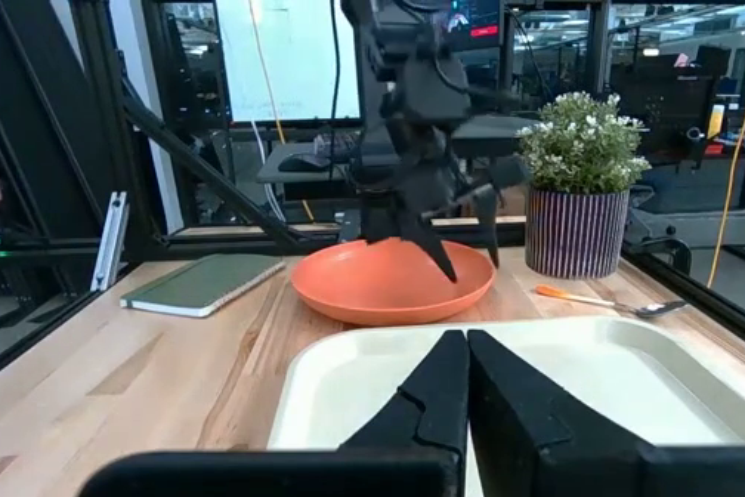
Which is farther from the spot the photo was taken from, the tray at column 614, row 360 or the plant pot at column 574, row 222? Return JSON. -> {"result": "plant pot"}
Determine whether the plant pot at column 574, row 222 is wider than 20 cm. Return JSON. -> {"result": false}
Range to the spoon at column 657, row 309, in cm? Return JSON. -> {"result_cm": 56.4}
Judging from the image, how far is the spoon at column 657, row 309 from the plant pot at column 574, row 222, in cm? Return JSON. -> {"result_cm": 16.0}
